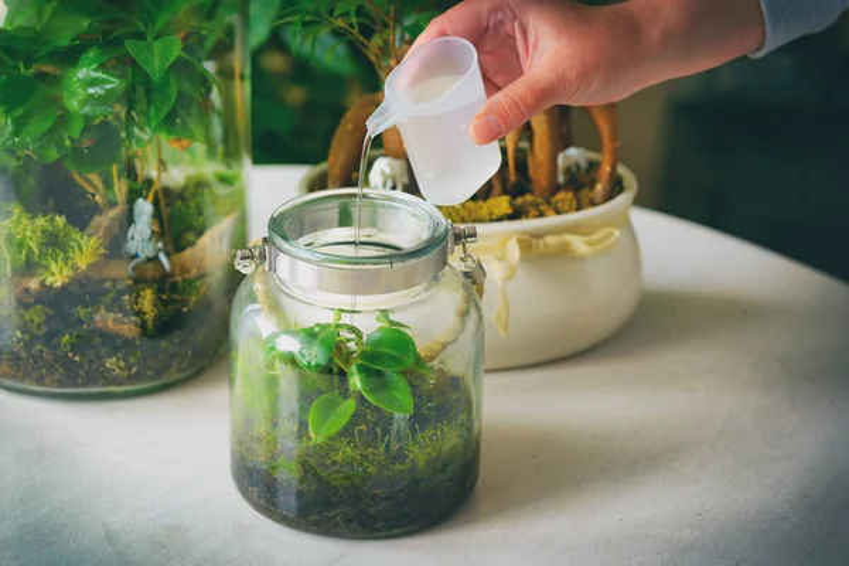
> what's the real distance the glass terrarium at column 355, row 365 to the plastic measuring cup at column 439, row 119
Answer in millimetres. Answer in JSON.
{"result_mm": 112}
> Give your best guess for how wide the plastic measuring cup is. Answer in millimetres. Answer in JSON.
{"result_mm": 49}
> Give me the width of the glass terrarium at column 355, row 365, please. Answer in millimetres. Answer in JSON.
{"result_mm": 105}
